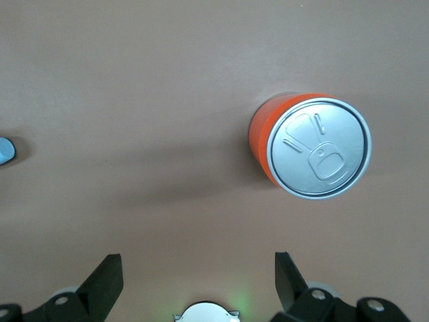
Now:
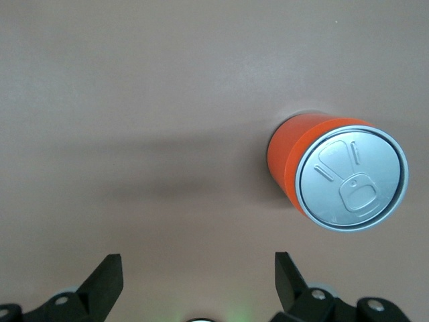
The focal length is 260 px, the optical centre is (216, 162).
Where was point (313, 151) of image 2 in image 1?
[280, 126]
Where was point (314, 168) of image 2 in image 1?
[283, 141]
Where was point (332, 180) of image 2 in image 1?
[300, 152]
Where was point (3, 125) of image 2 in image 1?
[3, 134]
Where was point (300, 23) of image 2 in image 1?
[267, 11]
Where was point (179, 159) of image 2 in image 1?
[168, 150]
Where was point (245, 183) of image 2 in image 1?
[232, 167]
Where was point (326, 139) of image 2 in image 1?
[292, 113]
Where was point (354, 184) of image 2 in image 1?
[321, 153]
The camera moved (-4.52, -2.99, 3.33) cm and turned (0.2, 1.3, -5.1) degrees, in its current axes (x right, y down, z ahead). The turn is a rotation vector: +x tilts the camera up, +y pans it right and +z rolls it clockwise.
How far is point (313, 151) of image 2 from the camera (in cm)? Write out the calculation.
In image 1: (280, 126)
Lens distortion: small
With the camera's turn undone = (280, 126) rotated by (-0.2, -1.3, 5.1) degrees = (277, 133)
Disparity in x = 277 - 313 = -36 px
Pixels from centre = 277 - 216 = 61 px
Depth = (focal length × move right - pixels from centre × move ahead) / disparity = (260 × (-4.52) - 61 × 3.33) / (-36) = (-1175.2 - 203.13) / (-36) = -1378.33 / (-36) = 38.3 cm
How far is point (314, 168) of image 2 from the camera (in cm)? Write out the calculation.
In image 1: (283, 141)
Lens distortion: small
With the camera's turn undone = (283, 141) rotated by (-0.2, -1.3, 5.1) degrees = (278, 148)
Disparity in x = 278 - 314 = -36 px
Pixels from centre = 278 - 216 = 62 px
Depth = (focal length × move right - pixels from centre × move ahead) / disparity = (260 × (-4.52) - 62 × 3.33) / (-36) = (-1175.2 - 206.46) / (-36) = -1381.66 / (-36) = 38.4 cm
